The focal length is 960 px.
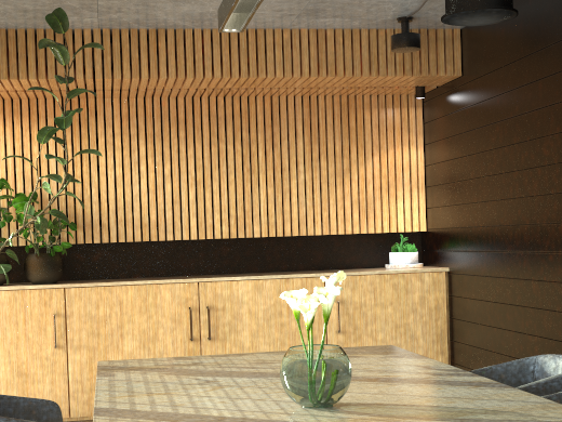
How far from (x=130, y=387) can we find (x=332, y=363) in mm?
1233

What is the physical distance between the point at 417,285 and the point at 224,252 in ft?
6.57

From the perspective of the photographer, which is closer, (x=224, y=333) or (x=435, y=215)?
(x=224, y=333)

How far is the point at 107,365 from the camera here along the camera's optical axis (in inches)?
214

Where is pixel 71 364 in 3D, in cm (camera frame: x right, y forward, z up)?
(-193, 876, -141)

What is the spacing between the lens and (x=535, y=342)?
7.56m

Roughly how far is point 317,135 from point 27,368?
3.68m

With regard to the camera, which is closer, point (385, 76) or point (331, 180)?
point (385, 76)

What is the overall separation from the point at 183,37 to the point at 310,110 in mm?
1880

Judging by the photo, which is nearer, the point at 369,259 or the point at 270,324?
the point at 270,324

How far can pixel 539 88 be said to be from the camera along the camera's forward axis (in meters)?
7.41

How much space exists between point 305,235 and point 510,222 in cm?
248

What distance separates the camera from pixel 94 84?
9685 millimetres

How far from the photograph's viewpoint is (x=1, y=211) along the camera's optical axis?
9.28m

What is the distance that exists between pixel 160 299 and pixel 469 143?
320 cm

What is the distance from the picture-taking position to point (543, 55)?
24.1 feet

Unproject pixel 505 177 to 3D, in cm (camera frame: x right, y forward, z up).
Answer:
(187, 807, 27)

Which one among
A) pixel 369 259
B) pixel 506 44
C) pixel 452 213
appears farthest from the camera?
pixel 369 259

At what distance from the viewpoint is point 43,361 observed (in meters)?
8.71

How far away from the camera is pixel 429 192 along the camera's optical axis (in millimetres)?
9943

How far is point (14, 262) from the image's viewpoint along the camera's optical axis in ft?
31.1

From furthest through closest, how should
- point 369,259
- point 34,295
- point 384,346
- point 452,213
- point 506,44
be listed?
point 369,259 > point 452,213 > point 34,295 > point 506,44 > point 384,346

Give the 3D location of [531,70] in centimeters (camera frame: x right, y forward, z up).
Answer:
(195, 755, 108)
